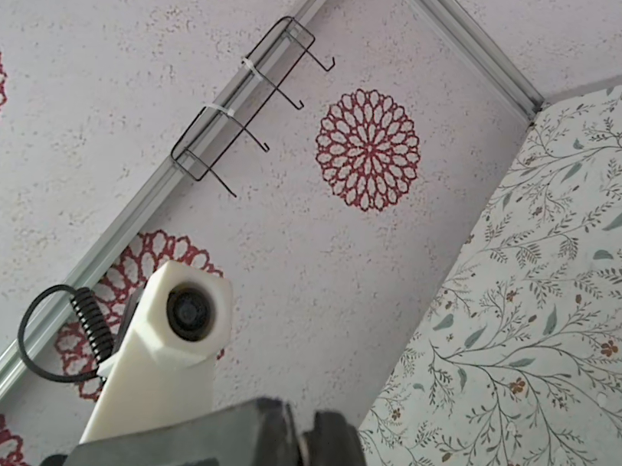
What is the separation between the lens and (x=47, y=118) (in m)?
0.61

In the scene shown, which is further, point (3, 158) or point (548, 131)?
point (548, 131)

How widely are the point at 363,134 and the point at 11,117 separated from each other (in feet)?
1.52

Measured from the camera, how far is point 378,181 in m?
0.76

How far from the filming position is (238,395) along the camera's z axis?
0.70 metres

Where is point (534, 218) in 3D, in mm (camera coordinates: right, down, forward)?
(270, -20, 629)

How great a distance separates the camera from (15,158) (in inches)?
23.53

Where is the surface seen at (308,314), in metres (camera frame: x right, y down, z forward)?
(-0.004, 0.100, 0.731)

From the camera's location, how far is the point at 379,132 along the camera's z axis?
0.76 metres

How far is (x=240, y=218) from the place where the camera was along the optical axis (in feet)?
2.28

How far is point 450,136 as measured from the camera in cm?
80.4

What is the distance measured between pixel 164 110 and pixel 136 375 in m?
0.51

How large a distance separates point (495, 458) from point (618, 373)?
0.13m

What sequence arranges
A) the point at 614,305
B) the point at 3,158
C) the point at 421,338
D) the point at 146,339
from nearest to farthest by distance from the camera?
1. the point at 146,339
2. the point at 614,305
3. the point at 3,158
4. the point at 421,338

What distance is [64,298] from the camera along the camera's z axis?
605 mm

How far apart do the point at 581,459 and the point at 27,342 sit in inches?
21.61

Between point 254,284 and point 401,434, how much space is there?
0.25 m

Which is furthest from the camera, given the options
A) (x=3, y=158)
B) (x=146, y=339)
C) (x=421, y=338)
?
(x=421, y=338)

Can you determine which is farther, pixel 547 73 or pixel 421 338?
pixel 547 73

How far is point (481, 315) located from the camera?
1.983 ft

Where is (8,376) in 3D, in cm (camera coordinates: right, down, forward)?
(-33.1, 14.2, 58.8)

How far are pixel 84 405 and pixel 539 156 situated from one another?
65.1 centimetres

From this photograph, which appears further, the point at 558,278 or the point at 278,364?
the point at 278,364
